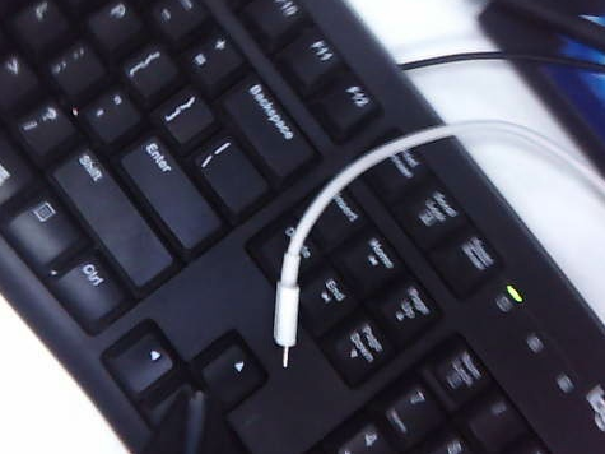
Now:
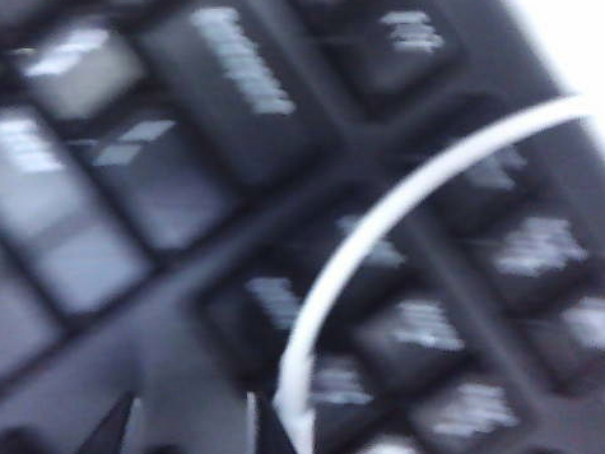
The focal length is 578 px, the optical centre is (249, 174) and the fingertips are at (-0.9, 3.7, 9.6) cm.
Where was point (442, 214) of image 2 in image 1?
[376, 192]
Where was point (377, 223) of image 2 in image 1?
[338, 184]
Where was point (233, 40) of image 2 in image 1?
[260, 101]
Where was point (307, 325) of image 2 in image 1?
[297, 236]
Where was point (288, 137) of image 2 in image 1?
[292, 152]
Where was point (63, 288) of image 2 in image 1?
[177, 236]
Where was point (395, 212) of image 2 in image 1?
[347, 178]
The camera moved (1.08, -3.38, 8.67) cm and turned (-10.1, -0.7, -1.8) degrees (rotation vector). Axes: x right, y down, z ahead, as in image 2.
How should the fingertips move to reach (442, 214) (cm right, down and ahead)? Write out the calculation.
Same point in image 1: (376, 192)
Lens distortion: small
Corrected for the turn = (376, 192) rotated by (10.1, 0.7, 1.8) degrees = (386, 94)
Disparity in y = 94 − 214 = -120 px
Pixels from centre = 94 − 174 = -80 px
Depth = (focal length × move down − pixels from centre × move ahead) / disparity = (578 × (-3.38) − (-80) × 8.67) / (-120) = (-1953.64 − (-693.6)) / (-120) = -1260.04 / (-120) = 10.5 cm
Right of the camera = (x − centre x) × depth / focal length = (442 − 249) × 10.5 / 578 = 3.5 cm
Down from the camera = (y − centre y) × depth / focal length = (214 − 174) × 10.5 / 578 = 0.7 cm
From the fingertips = (right, down, depth) − fingertips = (3.5, 0.7, 10.5) − (-0.9, 3.7, 9.6) = (4.4, -3.0, 0.9) cm
Would the fingertips close on that exact spot? no
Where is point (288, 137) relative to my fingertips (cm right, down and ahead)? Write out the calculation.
Same point in image 1: (292, 152)
Lens distortion: small
Corrected for the turn = (292, 152) rotated by (10.1, 0.7, 1.8) degrees = (302, 50)
Disparity in y = 50 − 137 = -87 px
Pixels from centre = 50 − 174 = -124 px
Depth = (focal length × move down − pixels from centre × move ahead) / disparity = (578 × (-3.38) − (-124) × 8.67) / (-87) = (-1953.64 − (-1075.08)) / (-87) = -878.56 / (-87) = 10.1 cm
Right of the camera = (x − centre x) × depth / focal length = (288 − 249) × 10.1 / 578 = 0.7 cm
Down from the camera = (y − centre y) × depth / focal length = (137 − 174) × 10.1 / 578 = -0.6 cm
From the fingertips = (right, down, depth) − fingertips = (0.7, -0.6, 10.1) − (-0.9, 3.7, 9.6) = (1.6, -4.3, 0.5) cm
Would the fingertips close on that exact spot? no
